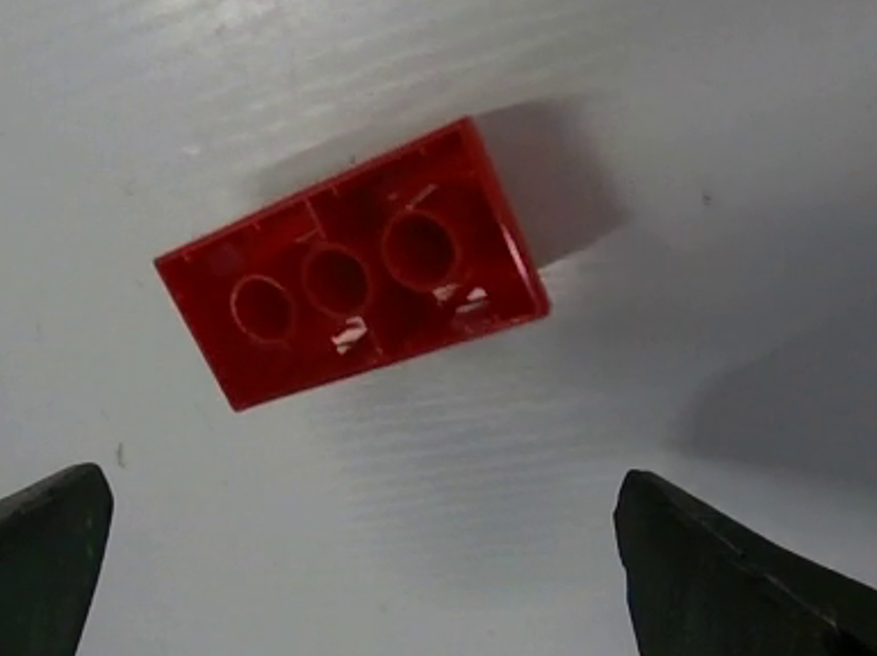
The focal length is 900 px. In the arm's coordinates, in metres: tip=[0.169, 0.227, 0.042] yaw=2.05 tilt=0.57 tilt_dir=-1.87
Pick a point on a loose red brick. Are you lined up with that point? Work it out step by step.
Loose red brick: pixel (354, 265)
Spot straight below the gripper: (436, 405)
Gap right in the image ≈ -0.008 m
Gap up in the image ≈ 0.033 m
Image right, in the arm's axes = (cos(yaw), sin(yaw)) = (cos(2.05), sin(2.05)) = (-0.461, 0.887)
Image up, in the arm's axes = (-sin(yaw), cos(yaw)) = (-0.887, -0.461)
Move = gap right · image right + gap up · image up = -0.008 · (-0.461, 0.887) + 0.033 · (-0.887, -0.461) = (-0.026, -0.022) m
Goal = tip + move = (0.169, 0.227) + (-0.026, -0.022) = (0.143, 0.205) m
Distance to move = √((-0.026)² + (-0.022)²) = 0.034 m
Lined up (within 0.02 m)? 0.034 ≥ 0.02, so no
